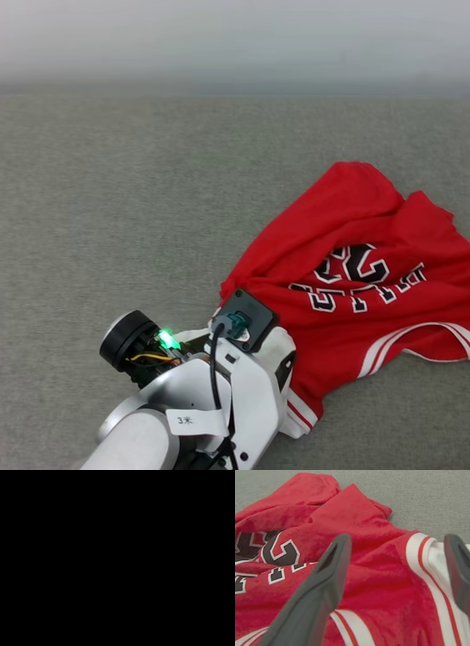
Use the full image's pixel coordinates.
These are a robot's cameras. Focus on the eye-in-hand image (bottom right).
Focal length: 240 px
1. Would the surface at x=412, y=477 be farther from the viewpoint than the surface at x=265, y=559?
yep
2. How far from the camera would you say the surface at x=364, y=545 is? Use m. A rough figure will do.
0.22
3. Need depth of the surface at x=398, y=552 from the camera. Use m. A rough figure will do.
0.19
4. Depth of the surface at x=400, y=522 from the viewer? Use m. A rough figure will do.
0.26
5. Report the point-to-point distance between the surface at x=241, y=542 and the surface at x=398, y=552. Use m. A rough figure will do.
0.17
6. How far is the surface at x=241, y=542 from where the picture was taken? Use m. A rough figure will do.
0.26
